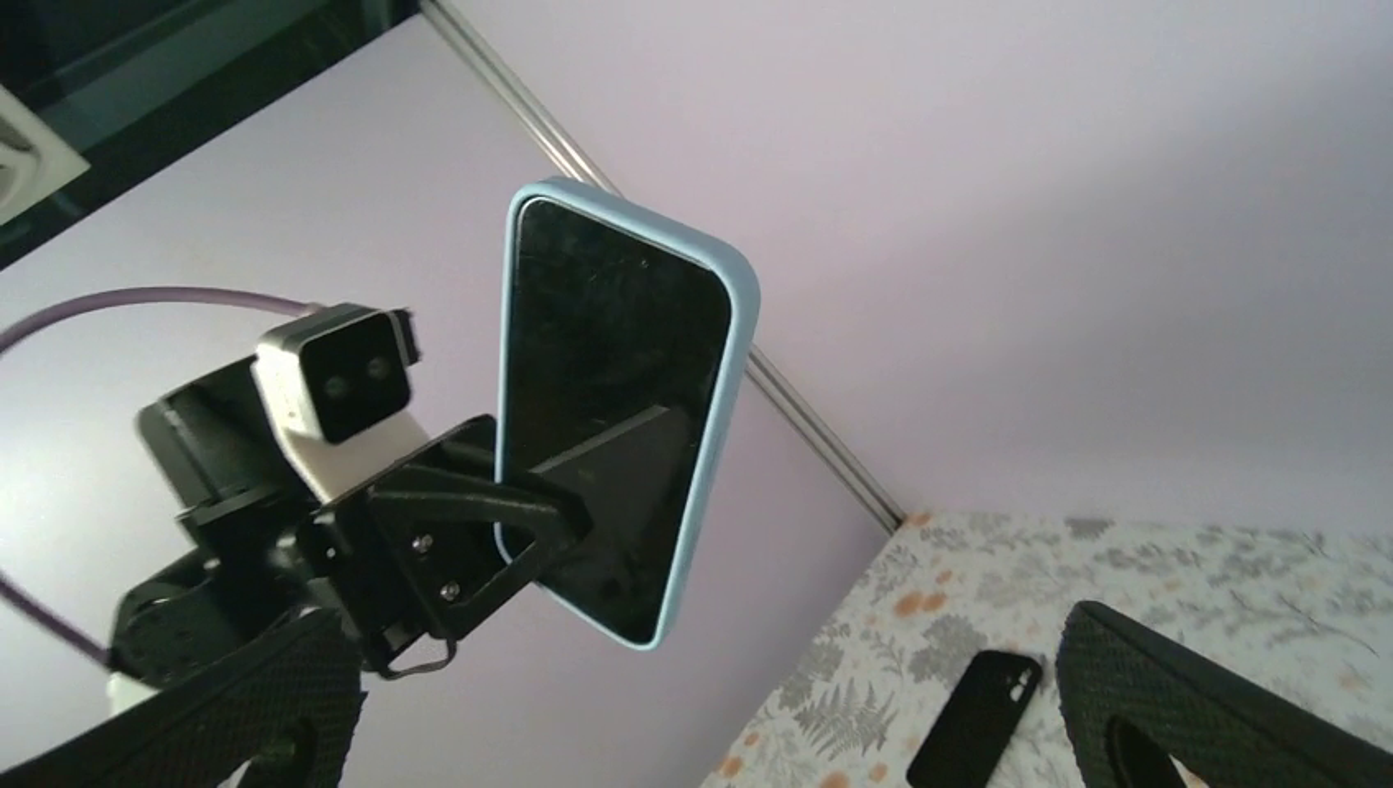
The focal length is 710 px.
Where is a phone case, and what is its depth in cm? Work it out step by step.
Pixel: (974, 726)
Opposite edges: (943, 707), (1007, 740)
Size in the image = sqrt((1007 - 943)**2 + (740 - 707)**2) = 72 px
Real size ~ 6.5 cm
Distance from the camera = focal length * real size / size in the image = 710 * 6.5 / 72 = 64.1 cm
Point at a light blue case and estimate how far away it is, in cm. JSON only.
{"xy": [582, 197], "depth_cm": 18.0}
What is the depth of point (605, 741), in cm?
88.3
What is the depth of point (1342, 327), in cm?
43.0
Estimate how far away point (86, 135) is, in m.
2.536
